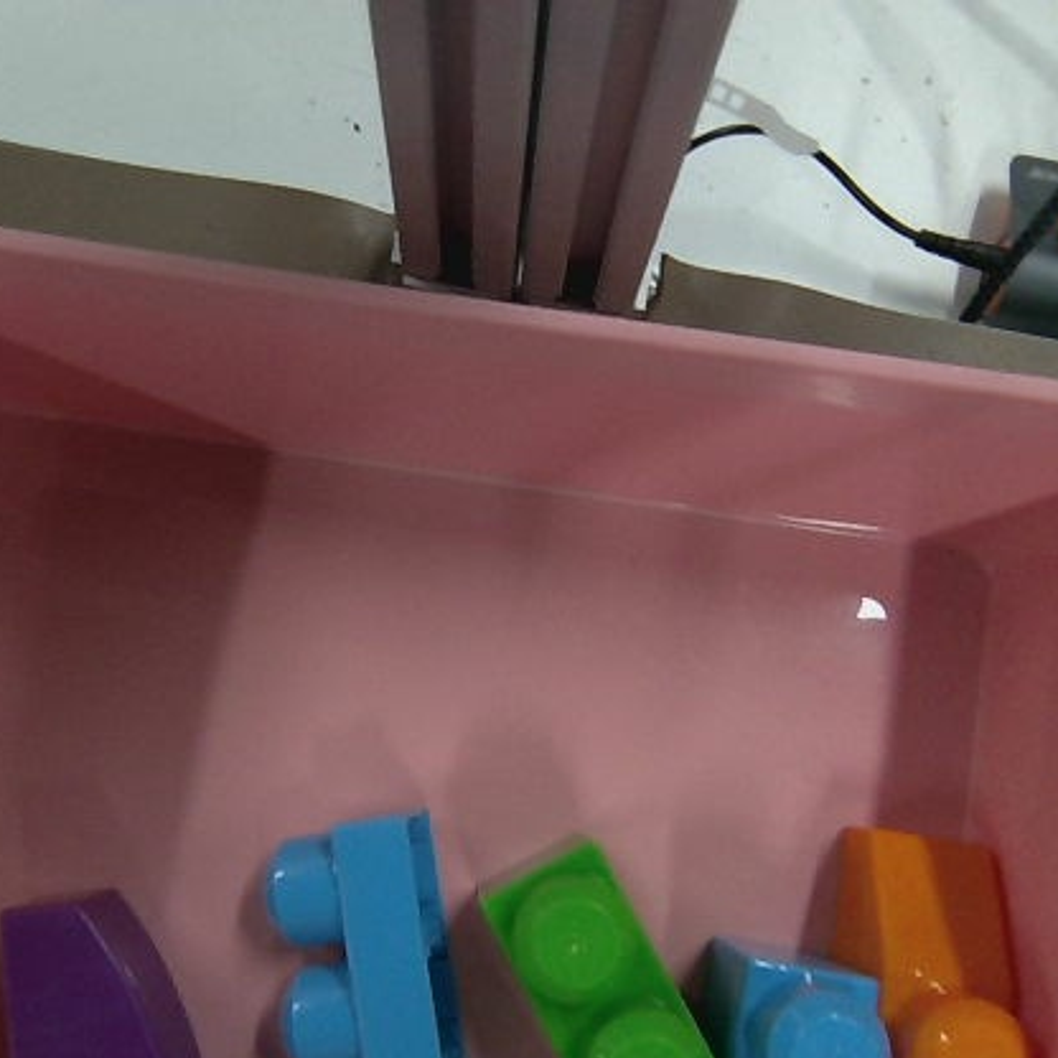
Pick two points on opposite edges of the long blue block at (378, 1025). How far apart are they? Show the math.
Physical size ≈ 4.1 cm
Opposite edges: (287, 1038), (458, 1015)
Size in pixels = √((458 − 287)² + (1038 − 1015)²) = 173 px
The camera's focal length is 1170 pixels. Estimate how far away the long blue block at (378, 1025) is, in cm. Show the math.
Distance from the camera = focal length × physical size / size in pixels = 1170 × 4.1 / 173 = 27.7 cm
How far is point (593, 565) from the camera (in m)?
0.316
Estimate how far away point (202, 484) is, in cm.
31.9
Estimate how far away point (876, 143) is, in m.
0.452
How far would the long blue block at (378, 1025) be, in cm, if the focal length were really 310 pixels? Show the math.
Distance from the camera = focal length × physical size / size in pixels = 310 × 4.1 / 173 = 7.3 cm
